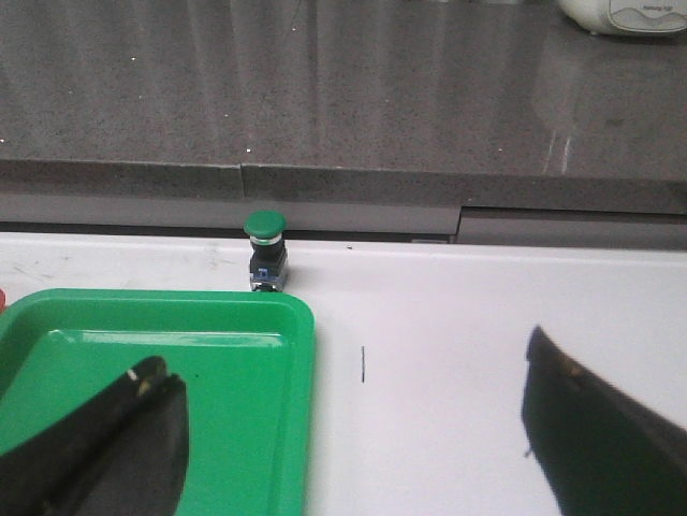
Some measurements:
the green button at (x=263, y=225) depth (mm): 478
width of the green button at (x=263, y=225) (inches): 1.4
